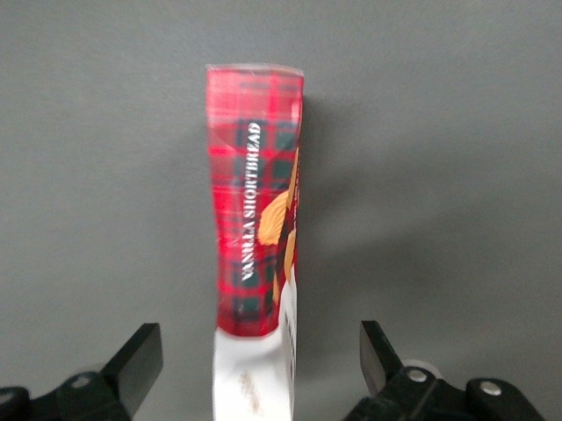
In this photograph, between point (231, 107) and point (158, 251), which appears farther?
point (158, 251)

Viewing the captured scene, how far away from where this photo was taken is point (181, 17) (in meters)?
0.227

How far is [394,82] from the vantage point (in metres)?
0.235

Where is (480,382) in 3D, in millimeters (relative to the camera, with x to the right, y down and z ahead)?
(56, 48, 96)

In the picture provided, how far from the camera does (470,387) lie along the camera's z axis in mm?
95

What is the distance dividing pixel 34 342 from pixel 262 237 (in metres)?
0.258

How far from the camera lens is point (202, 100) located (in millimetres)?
239

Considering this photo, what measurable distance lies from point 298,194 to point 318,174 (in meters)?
0.021

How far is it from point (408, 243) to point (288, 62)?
15.9cm

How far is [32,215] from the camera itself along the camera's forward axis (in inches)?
10.11

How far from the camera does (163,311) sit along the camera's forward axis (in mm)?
273

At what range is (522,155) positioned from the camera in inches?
9.64

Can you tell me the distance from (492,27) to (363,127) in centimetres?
10.6

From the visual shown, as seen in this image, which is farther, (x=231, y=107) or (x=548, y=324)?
(x=548, y=324)

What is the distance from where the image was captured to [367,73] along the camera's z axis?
23.4cm

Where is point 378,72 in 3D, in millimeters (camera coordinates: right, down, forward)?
(65, -99, 234)

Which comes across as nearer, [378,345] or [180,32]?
[378,345]

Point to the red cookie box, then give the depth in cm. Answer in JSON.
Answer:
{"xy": [255, 236], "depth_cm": 14.3}
